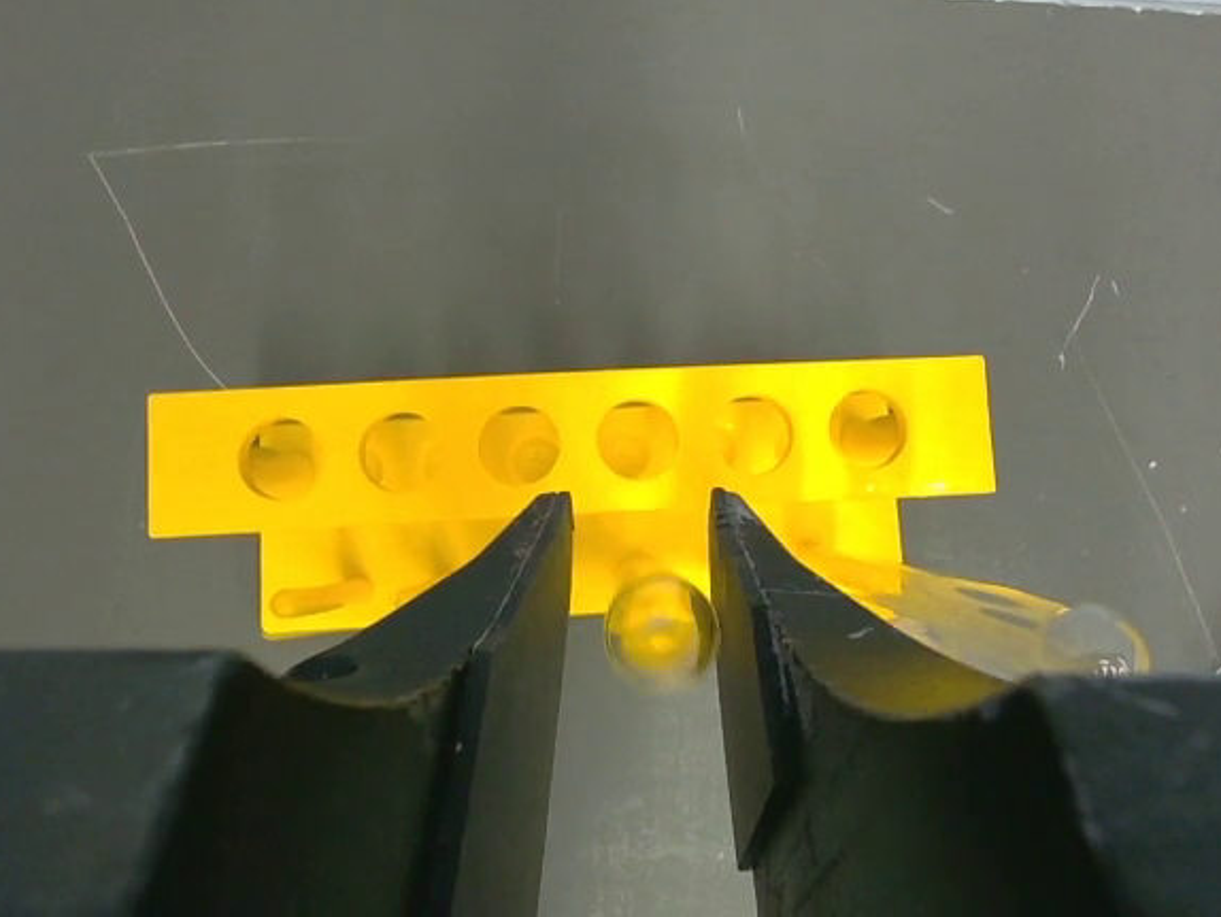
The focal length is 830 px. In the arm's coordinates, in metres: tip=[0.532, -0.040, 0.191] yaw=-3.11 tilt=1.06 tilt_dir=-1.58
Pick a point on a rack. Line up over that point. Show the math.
Rack: pixel (579, 445)
Spot straight below the gripper: (616, 539)
Gap right in the image ≈ -0.011 m
Gap up in the image ≈ 0.022 m
Image right, in the arm's axes = (cos(yaw), sin(yaw)) = (cos(-3.11), sin(-3.11)) = (-1.000, -0.032)
Image up, in the arm's axes = (-sin(yaw), cos(yaw)) = (0.032, -1.000)
Move = gap right × image right + gap up × image up = -0.011 × (-1.000, -0.032) + 0.022 × (0.032, -1.000) = (0.012, -0.022) m
New position = tip + move = (0.532, -0.040) + (0.012, -0.022) = (0.544, -0.062) m
Distance to move = √(0.012² + (-0.022)²) = 0.025 m
Lined up to begin with (within 0.02 m)? 0.025 ≥ 0.02, so no
